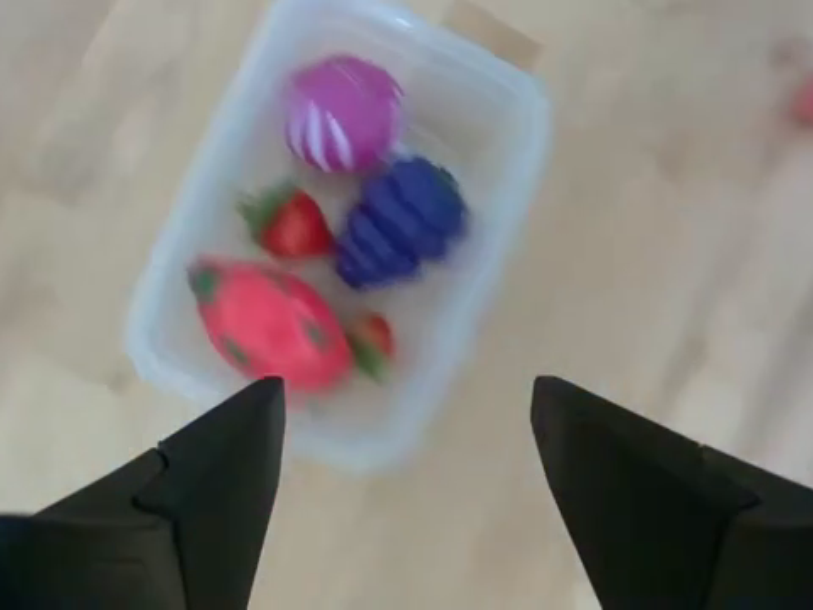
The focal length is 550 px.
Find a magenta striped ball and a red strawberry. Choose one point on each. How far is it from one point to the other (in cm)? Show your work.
Magenta striped ball: pixel (346, 95), depth ≈ 21.6 cm
Red strawberry: pixel (285, 219), depth ≈ 23.1 cm
Gap in the image plane ≈ 5.3 cm
Depth gap = 23.1 − 21.6 = 1.5 cm
Straight-line distance = √(gap in the image plane² + depth gap²) = √(5.3² + 1.5²) = 5.5 cm
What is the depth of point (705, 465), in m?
0.07
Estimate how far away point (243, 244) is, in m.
0.24
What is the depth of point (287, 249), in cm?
23.3
